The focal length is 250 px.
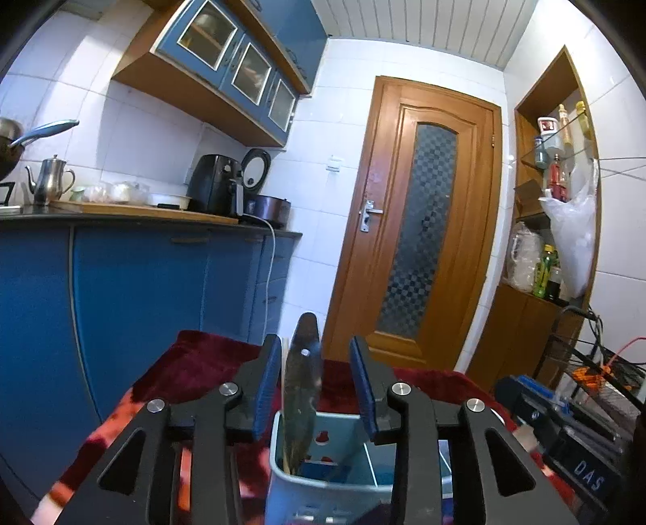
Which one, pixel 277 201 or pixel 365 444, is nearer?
pixel 365 444

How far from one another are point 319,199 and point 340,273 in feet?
1.488

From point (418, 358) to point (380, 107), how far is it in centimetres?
154.5

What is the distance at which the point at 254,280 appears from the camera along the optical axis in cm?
112.2

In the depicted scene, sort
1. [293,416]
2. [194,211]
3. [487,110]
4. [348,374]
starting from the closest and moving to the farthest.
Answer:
1. [293,416]
2. [348,374]
3. [194,211]
4. [487,110]

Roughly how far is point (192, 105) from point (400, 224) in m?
1.242

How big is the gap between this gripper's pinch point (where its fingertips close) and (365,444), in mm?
98

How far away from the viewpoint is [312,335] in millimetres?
142

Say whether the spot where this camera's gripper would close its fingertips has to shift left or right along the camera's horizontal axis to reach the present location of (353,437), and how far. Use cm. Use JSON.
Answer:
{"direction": "right", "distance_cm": 2.6}

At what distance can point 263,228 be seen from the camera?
3.391 feet

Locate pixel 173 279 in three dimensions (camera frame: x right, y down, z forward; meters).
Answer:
(-0.412, 0.008, 0.631)

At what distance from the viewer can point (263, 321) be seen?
131.7cm

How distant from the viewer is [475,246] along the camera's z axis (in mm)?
1211

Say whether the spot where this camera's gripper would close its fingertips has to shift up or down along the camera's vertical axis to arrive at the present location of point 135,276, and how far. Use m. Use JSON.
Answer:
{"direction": "up", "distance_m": 0.036}

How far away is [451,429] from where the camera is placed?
0.062 meters

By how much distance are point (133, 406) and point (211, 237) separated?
0.635 metres

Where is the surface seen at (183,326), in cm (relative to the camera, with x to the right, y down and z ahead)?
(-43.1, 16.0, 71.2)

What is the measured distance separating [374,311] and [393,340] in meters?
0.208

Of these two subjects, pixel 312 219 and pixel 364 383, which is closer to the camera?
pixel 364 383

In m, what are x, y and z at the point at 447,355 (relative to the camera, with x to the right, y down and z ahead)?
(0.782, 0.477, 1.309)

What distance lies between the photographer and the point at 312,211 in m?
1.451

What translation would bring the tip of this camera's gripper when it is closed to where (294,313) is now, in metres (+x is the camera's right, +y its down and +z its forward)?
(-0.142, 0.201, 1.422)

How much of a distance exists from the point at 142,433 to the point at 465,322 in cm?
154.1

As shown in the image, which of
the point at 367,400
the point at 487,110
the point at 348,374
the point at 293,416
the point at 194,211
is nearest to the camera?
the point at 367,400

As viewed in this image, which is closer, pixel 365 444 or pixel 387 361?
pixel 365 444

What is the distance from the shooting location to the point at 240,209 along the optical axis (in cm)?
102.6

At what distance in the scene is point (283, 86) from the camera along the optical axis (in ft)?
3.743
